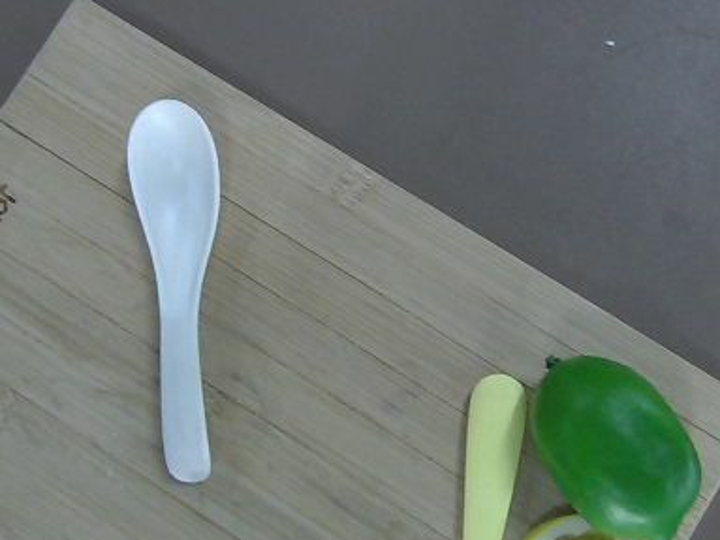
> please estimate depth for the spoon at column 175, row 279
342 mm
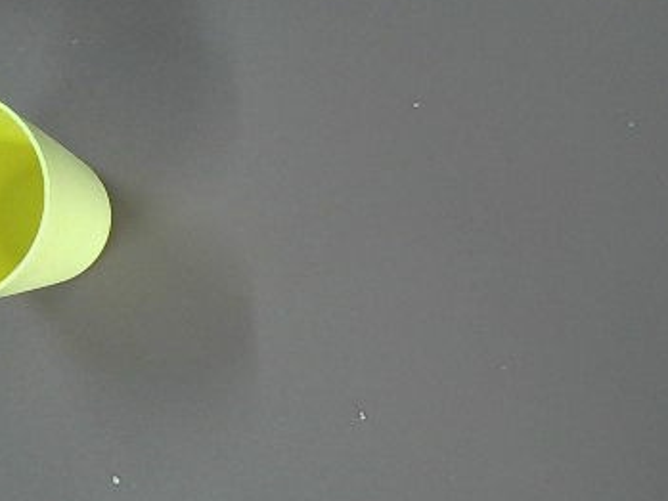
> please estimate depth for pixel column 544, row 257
367 mm
